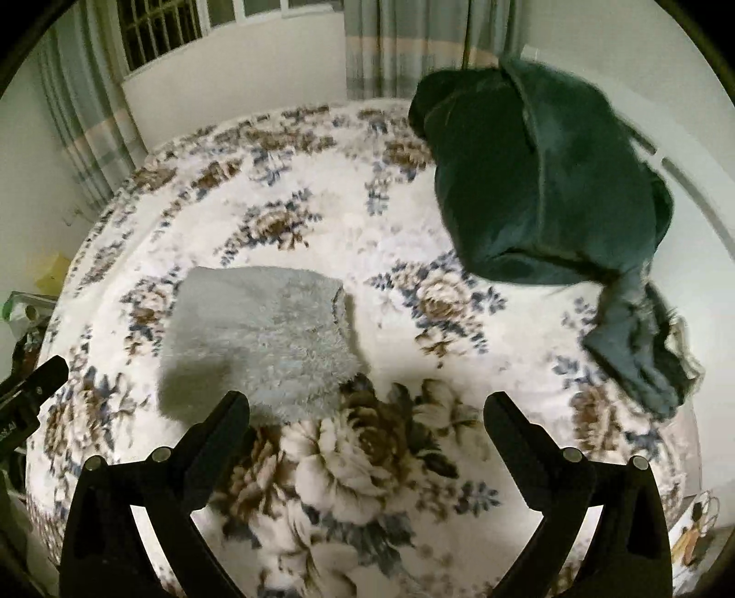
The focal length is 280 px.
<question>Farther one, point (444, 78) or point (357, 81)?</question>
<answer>point (357, 81)</answer>
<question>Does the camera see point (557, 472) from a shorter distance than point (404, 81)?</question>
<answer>yes</answer>
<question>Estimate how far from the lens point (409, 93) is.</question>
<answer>980 mm</answer>
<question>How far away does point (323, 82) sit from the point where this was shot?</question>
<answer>961 mm</answer>
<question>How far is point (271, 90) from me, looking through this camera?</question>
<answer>960 mm</answer>
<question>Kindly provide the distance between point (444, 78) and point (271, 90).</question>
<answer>922 mm</answer>
